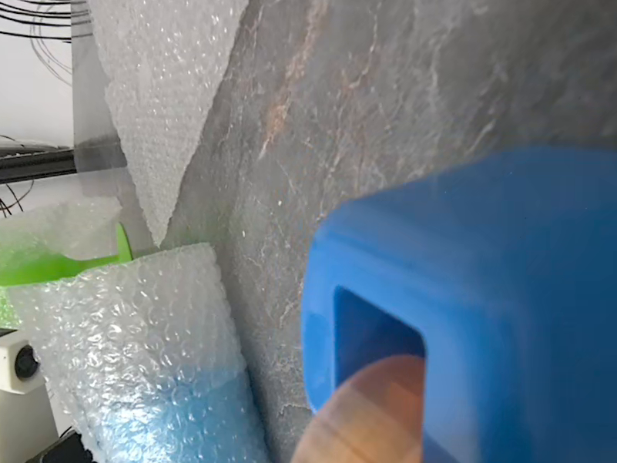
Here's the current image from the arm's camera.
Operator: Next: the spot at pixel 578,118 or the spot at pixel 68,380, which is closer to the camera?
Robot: spot at pixel 578,118
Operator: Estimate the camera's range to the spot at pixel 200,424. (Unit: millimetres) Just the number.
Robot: 242
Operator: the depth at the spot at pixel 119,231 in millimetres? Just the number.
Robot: 575
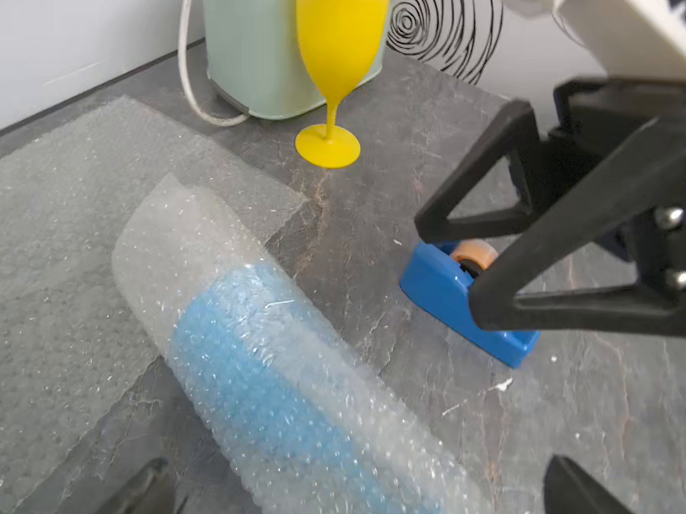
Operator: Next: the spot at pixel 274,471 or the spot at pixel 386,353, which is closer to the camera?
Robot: spot at pixel 274,471
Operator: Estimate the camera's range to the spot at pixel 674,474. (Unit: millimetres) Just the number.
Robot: 309
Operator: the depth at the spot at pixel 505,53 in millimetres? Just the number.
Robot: 595
